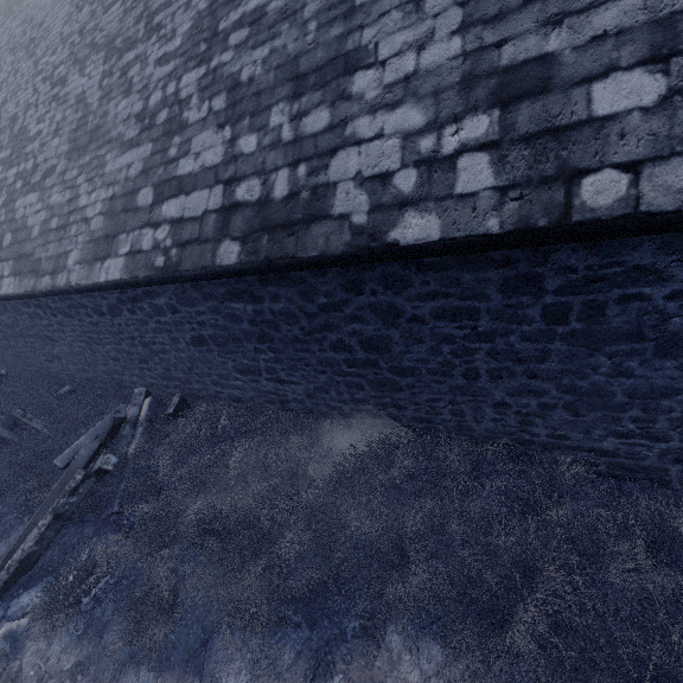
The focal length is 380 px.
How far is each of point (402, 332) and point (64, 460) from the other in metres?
6.14

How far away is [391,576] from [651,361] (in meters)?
2.97

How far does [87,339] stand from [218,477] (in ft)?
13.2

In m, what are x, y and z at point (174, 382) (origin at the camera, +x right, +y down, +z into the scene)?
(-2.92, 0.72, 6.78)

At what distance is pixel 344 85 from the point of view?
133 inches

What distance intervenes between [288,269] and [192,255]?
1.33 m

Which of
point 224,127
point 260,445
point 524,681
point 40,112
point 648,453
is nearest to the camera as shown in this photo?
point 524,681

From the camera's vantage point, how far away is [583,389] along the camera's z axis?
126 inches

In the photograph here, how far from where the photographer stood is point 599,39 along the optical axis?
91.0 inches

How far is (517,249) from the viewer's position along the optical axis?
271 centimetres

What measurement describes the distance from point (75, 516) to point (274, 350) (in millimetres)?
3969

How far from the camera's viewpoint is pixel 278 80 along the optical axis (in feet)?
12.7

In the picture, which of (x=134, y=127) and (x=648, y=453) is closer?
(x=648, y=453)

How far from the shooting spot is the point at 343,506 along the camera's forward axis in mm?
4063

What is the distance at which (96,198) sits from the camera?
5.67 meters

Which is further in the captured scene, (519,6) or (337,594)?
(337,594)

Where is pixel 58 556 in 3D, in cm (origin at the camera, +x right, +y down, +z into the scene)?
(-389, 297, 542)

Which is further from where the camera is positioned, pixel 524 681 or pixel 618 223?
pixel 524 681

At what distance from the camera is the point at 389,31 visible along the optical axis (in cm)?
319

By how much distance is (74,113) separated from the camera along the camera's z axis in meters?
6.78

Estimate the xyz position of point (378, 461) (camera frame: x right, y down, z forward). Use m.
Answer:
(0.46, 1.46, 4.62)

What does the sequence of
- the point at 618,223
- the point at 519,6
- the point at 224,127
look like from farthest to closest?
the point at 224,127 > the point at 519,6 > the point at 618,223

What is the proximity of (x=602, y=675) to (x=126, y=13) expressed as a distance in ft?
33.2
